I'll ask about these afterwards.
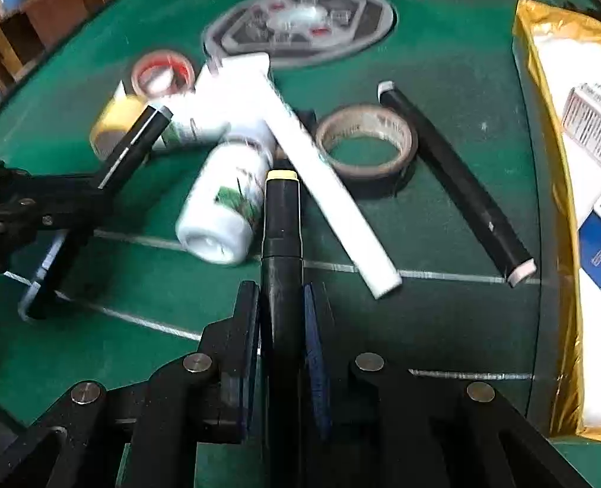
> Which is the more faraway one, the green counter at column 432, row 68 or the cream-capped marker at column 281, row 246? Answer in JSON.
{"value": "green counter"}
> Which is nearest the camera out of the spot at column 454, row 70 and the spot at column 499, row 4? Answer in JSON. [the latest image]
{"value": "spot at column 454, row 70"}
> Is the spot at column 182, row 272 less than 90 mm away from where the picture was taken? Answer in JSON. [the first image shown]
{"value": false}
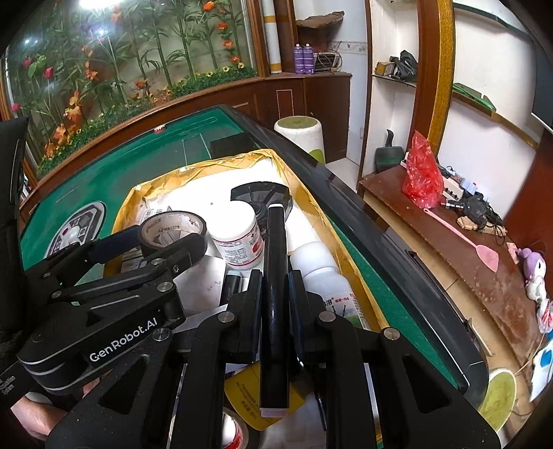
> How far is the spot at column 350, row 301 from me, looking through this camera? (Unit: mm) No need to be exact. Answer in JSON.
{"value_mm": 106}
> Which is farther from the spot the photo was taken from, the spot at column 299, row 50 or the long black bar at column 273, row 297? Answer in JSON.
{"value": "spot at column 299, row 50"}
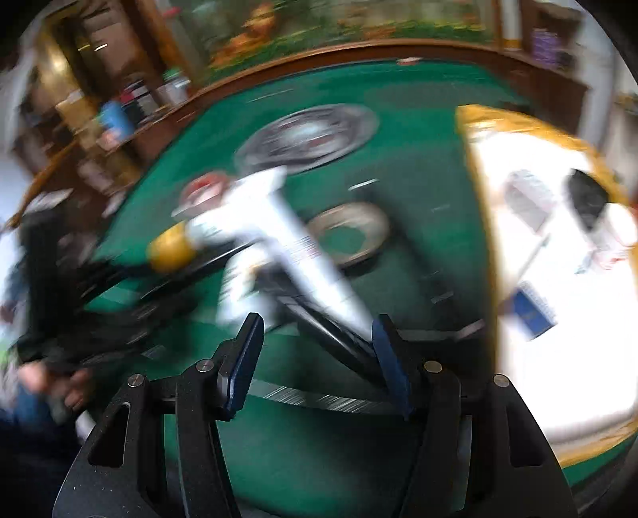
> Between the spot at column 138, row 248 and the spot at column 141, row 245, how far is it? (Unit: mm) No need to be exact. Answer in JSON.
{"value_mm": 7}
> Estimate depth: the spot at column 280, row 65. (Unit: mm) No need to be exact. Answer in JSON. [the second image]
{"value_mm": 1187}
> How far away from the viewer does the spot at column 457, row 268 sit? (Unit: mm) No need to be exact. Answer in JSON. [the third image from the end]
{"value_mm": 156}
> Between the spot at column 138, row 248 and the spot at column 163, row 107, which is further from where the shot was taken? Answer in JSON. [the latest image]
{"value": "spot at column 163, row 107"}
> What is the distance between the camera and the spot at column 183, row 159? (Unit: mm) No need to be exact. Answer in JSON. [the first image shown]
{"value_mm": 219}
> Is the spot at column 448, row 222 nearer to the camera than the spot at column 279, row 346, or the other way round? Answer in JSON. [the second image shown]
{"value": "spot at column 279, row 346"}
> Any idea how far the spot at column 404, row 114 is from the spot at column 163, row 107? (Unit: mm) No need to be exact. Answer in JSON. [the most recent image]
{"value_mm": 1690}
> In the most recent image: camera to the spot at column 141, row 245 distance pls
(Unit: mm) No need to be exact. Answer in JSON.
{"value_mm": 268}
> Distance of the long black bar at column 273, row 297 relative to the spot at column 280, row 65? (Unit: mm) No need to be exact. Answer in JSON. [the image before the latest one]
{"value_mm": 1593}
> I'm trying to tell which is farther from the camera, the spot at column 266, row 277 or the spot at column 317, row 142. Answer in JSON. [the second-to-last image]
{"value": "spot at column 317, row 142"}
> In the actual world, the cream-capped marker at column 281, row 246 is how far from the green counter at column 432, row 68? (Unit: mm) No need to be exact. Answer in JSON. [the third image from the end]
{"value_mm": 195}
